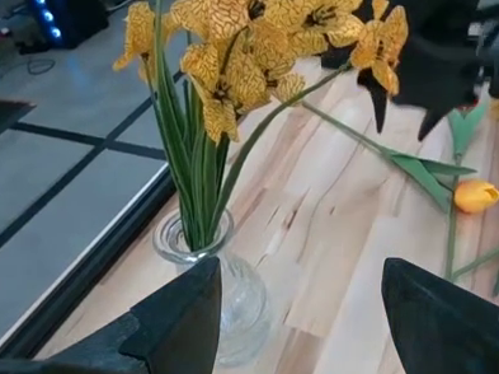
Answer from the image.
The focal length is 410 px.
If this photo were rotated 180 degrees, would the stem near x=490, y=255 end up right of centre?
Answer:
no
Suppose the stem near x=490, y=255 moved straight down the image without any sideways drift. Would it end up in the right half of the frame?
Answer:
yes
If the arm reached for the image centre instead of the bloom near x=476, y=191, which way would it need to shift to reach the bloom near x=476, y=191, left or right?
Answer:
right
